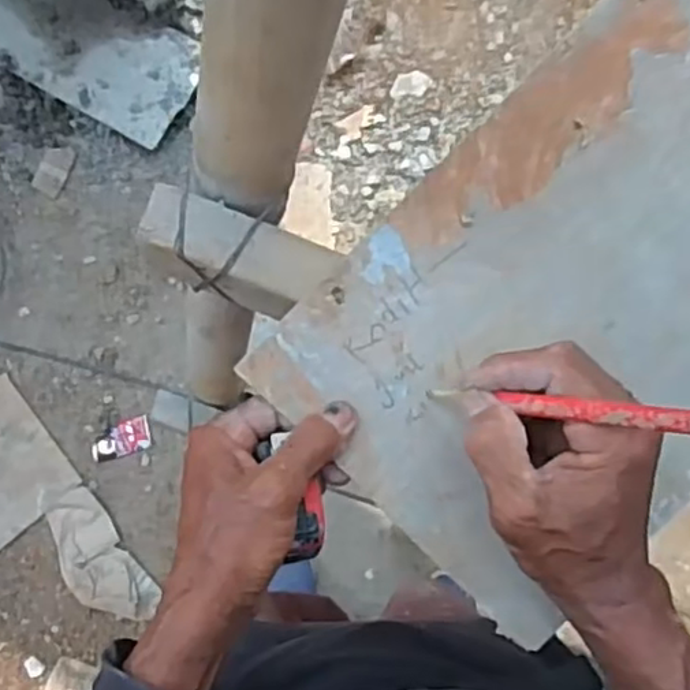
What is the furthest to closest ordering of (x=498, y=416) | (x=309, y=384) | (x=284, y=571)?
1. (x=284, y=571)
2. (x=309, y=384)
3. (x=498, y=416)

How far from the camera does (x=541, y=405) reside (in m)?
0.41

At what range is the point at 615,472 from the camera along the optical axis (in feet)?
1.27

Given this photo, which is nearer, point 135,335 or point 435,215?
point 435,215

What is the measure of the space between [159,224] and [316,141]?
1157 millimetres

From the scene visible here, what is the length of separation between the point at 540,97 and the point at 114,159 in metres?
1.17

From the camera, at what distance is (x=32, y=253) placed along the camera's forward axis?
1.47 meters

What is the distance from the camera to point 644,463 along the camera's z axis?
1.296ft

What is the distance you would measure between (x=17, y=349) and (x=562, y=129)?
1.20 metres

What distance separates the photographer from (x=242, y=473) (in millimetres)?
425

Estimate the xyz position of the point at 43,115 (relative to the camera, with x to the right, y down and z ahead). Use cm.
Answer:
(-57.3, -43.2, 152.4)

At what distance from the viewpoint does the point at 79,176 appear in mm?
1510

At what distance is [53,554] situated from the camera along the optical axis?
137.4 cm

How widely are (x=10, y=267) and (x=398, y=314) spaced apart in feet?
3.94

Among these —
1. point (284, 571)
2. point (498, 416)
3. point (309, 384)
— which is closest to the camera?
point (498, 416)

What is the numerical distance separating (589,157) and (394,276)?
0.13 meters

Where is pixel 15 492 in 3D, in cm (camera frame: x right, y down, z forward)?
(-59.8, 26.6, 138.2)

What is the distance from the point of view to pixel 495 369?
0.42m

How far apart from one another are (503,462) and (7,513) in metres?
1.22

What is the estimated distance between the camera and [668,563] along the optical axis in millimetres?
1493

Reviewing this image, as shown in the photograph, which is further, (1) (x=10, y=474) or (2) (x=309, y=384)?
(1) (x=10, y=474)

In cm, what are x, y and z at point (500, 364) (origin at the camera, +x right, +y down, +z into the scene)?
(7.6, 1.1, 41.4)

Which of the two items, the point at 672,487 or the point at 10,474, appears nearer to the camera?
the point at 672,487
